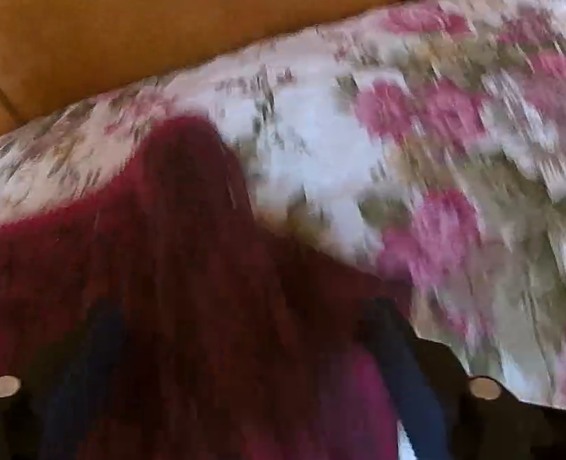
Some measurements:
Pick the farther one: the spot at (367, 399) or the spot at (365, 123). -> spot at (365, 123)
The floral bedspread seen at (554, 148): more than 0.09 m from the lens or not? -> yep
From this vantage point, how far off is the garment seen at (20, 301)? Measure in m. Just the number. -> 0.189
How big is the depth gap between the spot at (84, 100) and the spot at (132, 214)? Measure in m. Just the number. -> 0.118
Kindly provide the distance between the floral bedspread seen at (554, 148) and the garment seen at (20, 301). Measure in m. Just the number. -> 0.290
What is the depth value of the spot at (557, 344)? Measure in m. Just the number. -> 0.148
The spot at (365, 123) from the spot at (103, 10), distance? Measure in m. Just the number. -> 0.229
